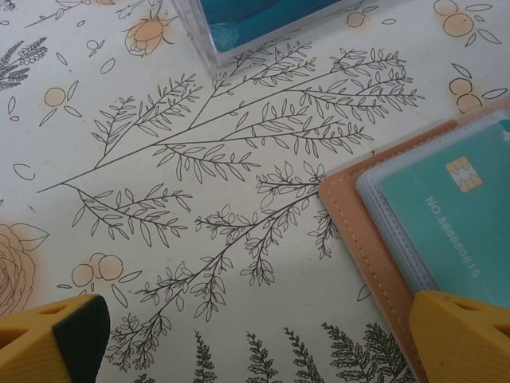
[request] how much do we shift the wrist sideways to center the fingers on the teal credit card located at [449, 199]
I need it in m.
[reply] right 0.063 metres
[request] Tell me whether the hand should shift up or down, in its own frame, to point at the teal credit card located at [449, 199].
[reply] up
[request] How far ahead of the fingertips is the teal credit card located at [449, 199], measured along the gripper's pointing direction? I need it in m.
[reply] 0.023 metres
